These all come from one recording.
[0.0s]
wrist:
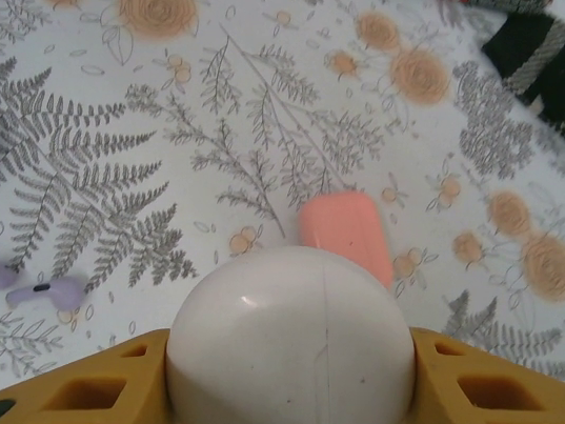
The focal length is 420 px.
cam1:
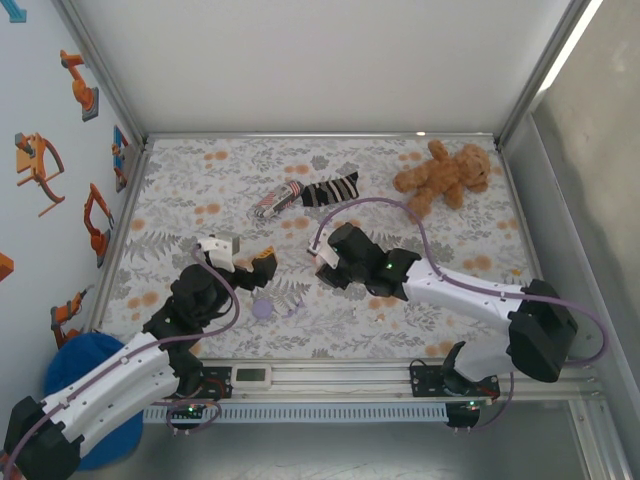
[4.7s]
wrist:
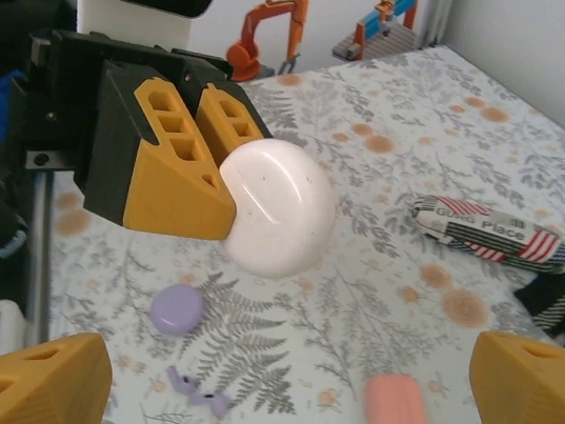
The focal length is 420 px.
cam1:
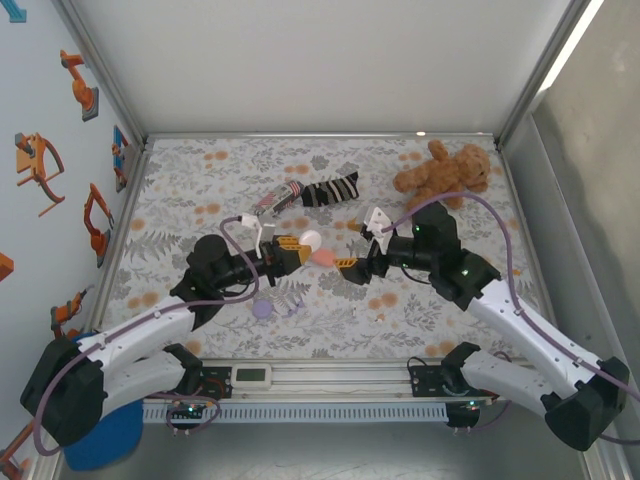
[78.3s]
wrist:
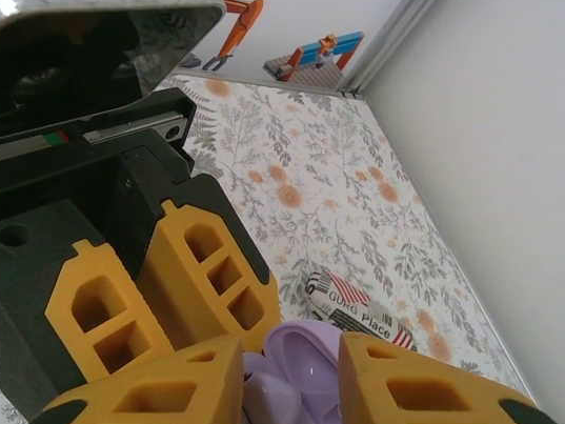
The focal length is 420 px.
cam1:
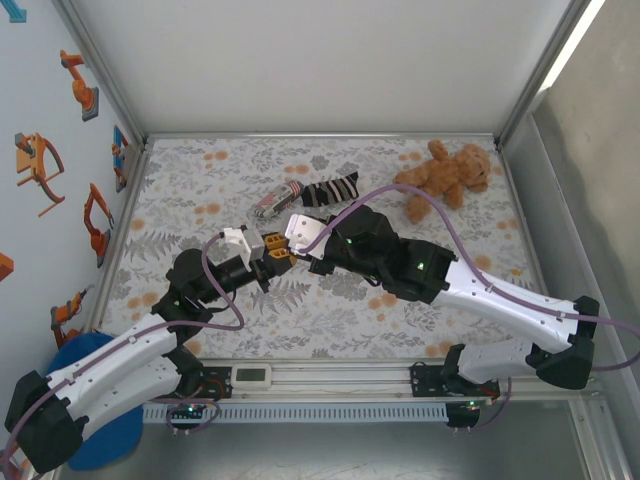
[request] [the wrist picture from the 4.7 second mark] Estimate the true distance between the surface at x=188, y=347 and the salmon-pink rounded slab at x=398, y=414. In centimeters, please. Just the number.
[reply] 18.7
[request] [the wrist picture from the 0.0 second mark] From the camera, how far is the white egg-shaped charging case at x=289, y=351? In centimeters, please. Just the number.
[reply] 7.3
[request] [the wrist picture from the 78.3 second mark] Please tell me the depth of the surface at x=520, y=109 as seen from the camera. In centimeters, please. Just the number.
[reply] 64.5
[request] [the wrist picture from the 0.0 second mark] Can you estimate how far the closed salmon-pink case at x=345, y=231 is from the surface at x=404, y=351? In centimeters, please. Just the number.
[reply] 13.9
